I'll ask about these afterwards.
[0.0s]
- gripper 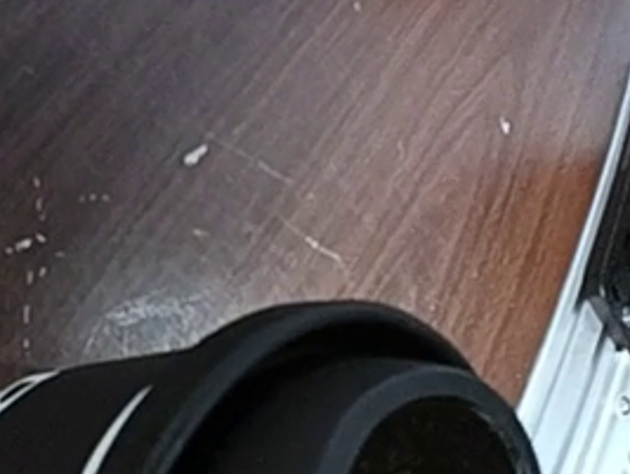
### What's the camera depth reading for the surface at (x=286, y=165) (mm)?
259 mm.

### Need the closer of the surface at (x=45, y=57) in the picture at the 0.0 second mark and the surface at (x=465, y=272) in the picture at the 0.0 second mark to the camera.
The surface at (x=45, y=57) in the picture at the 0.0 second mark.

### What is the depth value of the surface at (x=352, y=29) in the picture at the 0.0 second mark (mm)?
291 mm.

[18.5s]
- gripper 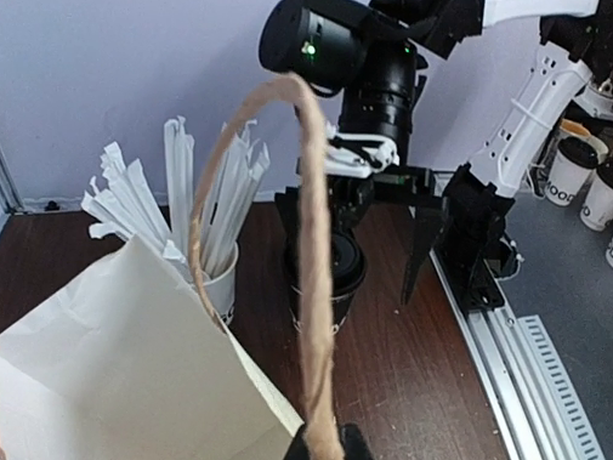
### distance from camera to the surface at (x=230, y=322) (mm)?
485 mm.

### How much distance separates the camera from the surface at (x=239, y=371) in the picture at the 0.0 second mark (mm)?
96 mm.

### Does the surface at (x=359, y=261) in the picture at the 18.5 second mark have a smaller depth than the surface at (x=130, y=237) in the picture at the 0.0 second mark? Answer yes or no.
No.

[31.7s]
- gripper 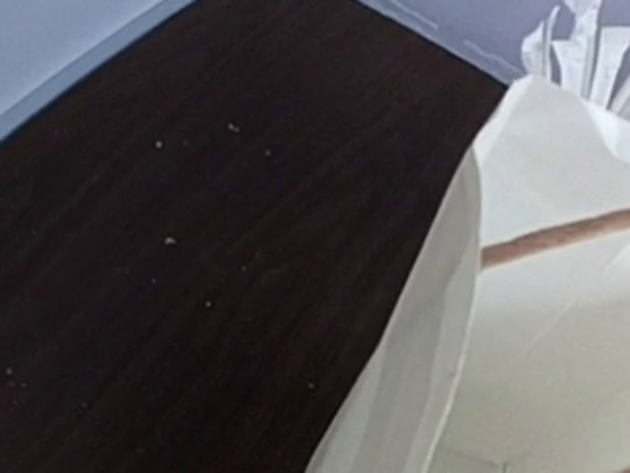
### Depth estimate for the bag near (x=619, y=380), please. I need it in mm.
252 mm.

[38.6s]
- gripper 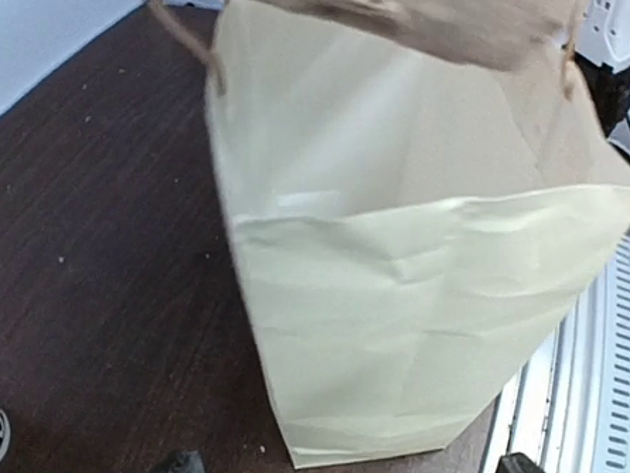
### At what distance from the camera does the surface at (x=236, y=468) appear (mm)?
312 mm.

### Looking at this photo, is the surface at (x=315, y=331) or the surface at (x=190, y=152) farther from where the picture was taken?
The surface at (x=190, y=152).

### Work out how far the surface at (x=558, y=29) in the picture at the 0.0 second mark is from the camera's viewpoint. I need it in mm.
406 mm.

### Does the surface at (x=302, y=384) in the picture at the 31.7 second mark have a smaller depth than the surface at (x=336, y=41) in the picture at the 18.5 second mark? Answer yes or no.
No.

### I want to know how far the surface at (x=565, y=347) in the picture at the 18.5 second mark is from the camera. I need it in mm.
464 mm.

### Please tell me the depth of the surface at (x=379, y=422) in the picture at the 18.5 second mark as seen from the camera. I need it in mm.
399 mm.

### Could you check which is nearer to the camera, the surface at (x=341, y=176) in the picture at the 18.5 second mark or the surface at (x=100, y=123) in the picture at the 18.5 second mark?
The surface at (x=341, y=176) in the picture at the 18.5 second mark.

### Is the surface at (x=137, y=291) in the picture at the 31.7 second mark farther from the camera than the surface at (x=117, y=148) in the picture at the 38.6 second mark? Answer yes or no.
No.

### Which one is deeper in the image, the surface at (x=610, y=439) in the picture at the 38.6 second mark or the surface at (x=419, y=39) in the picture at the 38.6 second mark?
The surface at (x=610, y=439) in the picture at the 38.6 second mark.

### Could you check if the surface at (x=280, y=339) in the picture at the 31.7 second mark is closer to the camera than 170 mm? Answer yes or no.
No.

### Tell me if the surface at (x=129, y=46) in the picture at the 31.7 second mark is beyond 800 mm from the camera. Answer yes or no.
No.

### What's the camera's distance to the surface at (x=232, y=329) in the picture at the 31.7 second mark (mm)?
406 mm.

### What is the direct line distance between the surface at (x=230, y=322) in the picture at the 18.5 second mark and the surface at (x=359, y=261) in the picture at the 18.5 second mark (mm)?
182 mm.

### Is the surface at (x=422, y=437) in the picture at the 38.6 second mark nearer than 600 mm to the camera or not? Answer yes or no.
Yes.

